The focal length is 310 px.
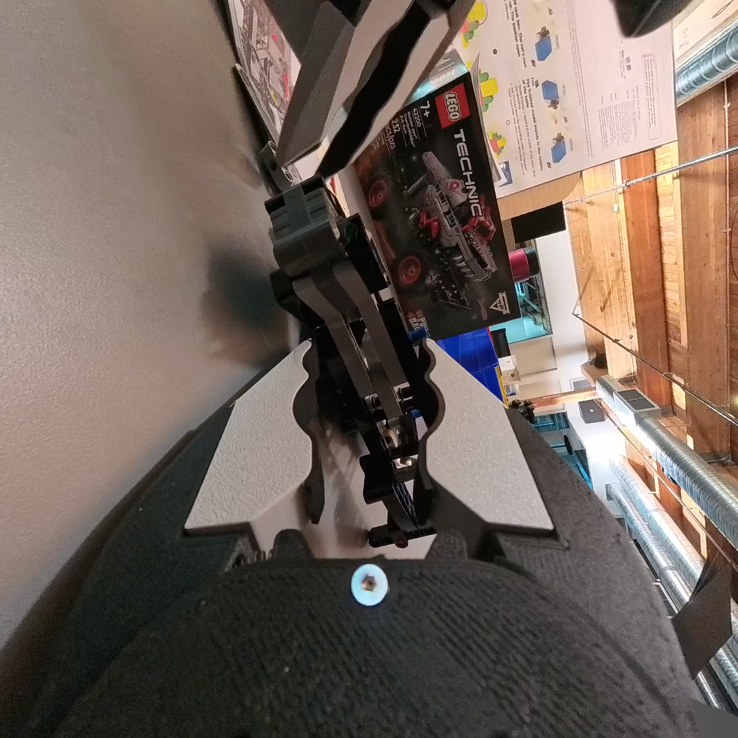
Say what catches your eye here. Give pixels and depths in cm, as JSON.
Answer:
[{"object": "lego model", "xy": [339, 319], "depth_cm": 13.1}]

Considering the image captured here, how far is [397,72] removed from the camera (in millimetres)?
164

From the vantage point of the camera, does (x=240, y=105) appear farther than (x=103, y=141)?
Yes

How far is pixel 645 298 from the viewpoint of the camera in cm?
465.3

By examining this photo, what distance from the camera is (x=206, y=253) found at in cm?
11.9

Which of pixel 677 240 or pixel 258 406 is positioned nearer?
pixel 258 406

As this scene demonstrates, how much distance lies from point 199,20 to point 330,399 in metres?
0.196

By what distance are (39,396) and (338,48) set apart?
159 millimetres

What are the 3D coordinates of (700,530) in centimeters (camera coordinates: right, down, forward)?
(448.1, 218.5, 418.5)

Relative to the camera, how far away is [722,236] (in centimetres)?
327.5

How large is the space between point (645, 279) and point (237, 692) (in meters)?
6.267

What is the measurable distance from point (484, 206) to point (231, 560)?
1.306 feet

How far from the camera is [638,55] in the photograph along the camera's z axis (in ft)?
1.560

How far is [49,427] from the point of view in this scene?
6.6cm

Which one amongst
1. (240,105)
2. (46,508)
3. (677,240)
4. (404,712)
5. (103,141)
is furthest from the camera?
(677,240)

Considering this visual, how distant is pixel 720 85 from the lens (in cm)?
284.6

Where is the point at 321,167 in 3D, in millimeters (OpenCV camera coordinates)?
(-30, -126, 193)

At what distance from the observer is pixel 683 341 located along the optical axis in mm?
3872
